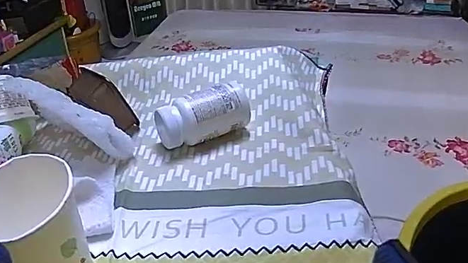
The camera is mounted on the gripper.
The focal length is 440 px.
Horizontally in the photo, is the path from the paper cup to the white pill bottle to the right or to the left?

Right.

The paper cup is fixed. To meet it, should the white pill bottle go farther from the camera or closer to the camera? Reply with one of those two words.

Closer.

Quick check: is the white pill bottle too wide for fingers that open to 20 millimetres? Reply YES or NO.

YES.

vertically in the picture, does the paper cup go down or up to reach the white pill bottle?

Up.

